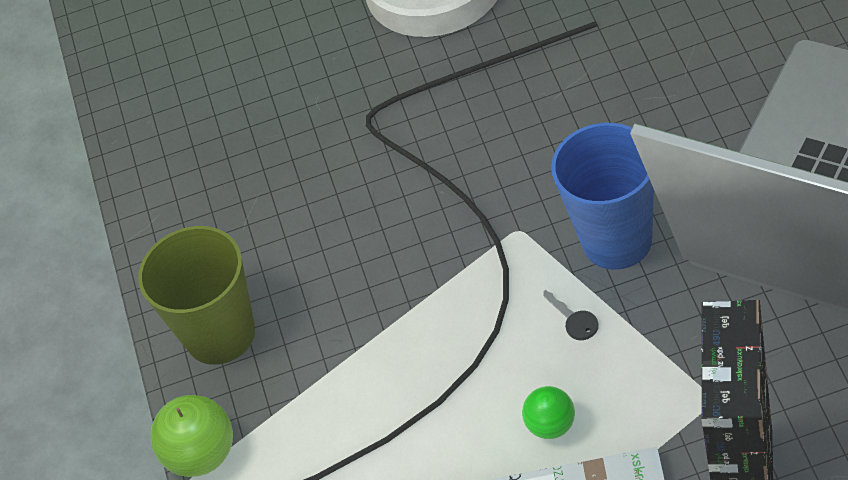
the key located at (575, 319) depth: 1.63 metres
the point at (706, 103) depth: 1.74 metres
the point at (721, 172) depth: 1.44 metres
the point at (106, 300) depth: 2.82 metres
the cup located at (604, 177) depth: 1.65 metres
